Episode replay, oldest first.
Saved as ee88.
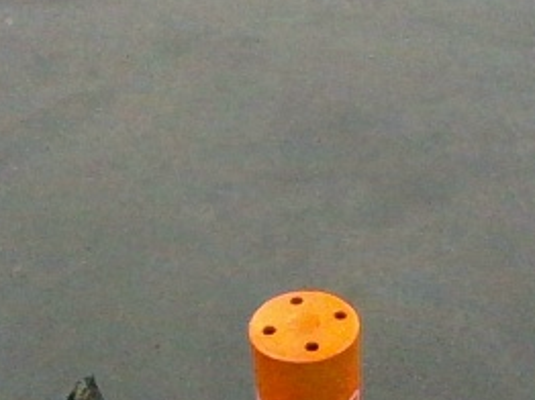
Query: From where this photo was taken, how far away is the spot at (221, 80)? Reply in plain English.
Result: The spot at (221, 80) lies at roughly 79 centimetres from the camera.
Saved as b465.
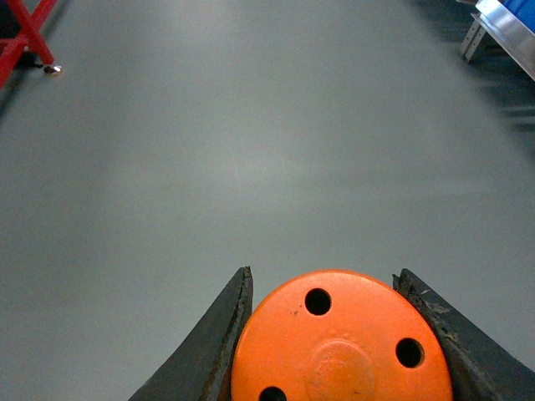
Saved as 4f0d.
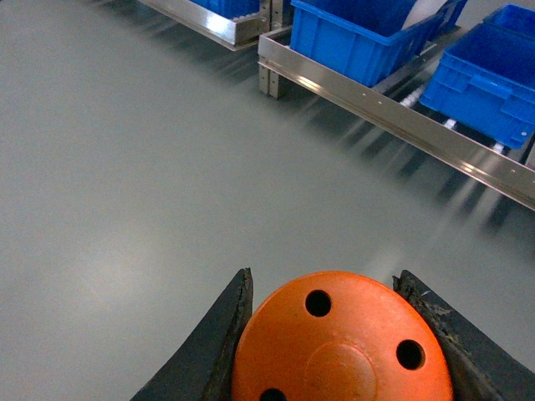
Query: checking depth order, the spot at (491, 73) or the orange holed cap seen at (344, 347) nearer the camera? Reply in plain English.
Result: Between the orange holed cap seen at (344, 347) and the spot at (491, 73), the nearer to the camera turns out to be the orange holed cap seen at (344, 347).
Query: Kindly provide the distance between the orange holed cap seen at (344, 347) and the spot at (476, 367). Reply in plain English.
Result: A straight line from the orange holed cap seen at (344, 347) to the spot at (476, 367) would be 3 centimetres long.
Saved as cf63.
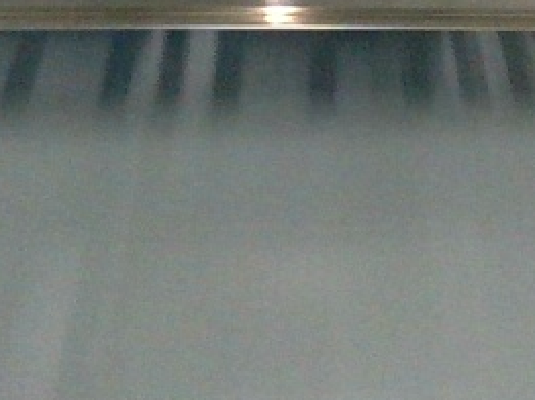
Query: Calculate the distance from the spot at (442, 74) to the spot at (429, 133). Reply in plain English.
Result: Between the spot at (442, 74) and the spot at (429, 133), the distance is 15 centimetres.
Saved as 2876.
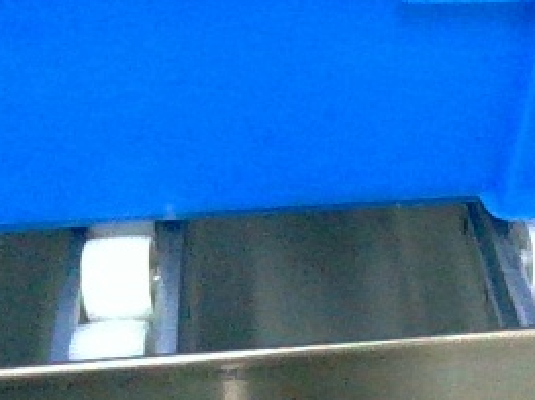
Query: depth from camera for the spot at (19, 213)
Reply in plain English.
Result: The depth at the spot at (19, 213) is 26 centimetres.
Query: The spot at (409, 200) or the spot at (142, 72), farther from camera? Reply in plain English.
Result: When the spot at (409, 200) and the spot at (142, 72) are compared by camera distance, the farther is the spot at (409, 200).
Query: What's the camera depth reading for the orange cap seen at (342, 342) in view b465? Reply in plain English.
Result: The orange cap seen at (342, 342) in view b465 has a depth from the camera of 7 centimetres.
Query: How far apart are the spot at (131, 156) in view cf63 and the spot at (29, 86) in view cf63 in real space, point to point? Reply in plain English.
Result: The vector from the spot at (131, 156) in view cf63 to the spot at (29, 86) in view cf63 has a length of 26 centimetres.
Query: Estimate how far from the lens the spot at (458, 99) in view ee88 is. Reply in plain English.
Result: Judging by eye, the spot at (458, 99) in view ee88 is 73 centimetres from the camera.
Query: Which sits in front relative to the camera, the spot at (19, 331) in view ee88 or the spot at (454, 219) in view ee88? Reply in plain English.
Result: The nearer to the camera, of the spot at (19, 331) in view ee88 and the spot at (454, 219) in view ee88, is the spot at (19, 331) in view ee88.
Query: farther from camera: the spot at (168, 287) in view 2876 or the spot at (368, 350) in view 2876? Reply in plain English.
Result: Out of the spot at (168, 287) in view 2876 and the spot at (368, 350) in view 2876, the one further from the camera is the spot at (168, 287) in view 2876.
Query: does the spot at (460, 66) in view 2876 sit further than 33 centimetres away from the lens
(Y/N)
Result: N
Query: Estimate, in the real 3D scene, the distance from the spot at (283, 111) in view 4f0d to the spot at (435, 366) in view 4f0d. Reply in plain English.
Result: The spot at (283, 111) in view 4f0d and the spot at (435, 366) in view 4f0d are 154 centimetres apart.
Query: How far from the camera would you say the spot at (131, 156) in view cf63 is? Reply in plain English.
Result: Relative to the camera, the spot at (131, 156) in view cf63 sits at a depth of 138 centimetres.
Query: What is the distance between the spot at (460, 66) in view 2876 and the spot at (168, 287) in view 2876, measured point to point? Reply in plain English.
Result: The actual distance between the spot at (460, 66) in view 2876 and the spot at (168, 287) in view 2876 is close to 12 centimetres.
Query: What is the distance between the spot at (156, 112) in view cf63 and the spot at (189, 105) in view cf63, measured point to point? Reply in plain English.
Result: The spot at (189, 105) in view cf63 lies at a distance from the spot at (156, 112) in view cf63 of about 6 centimetres.
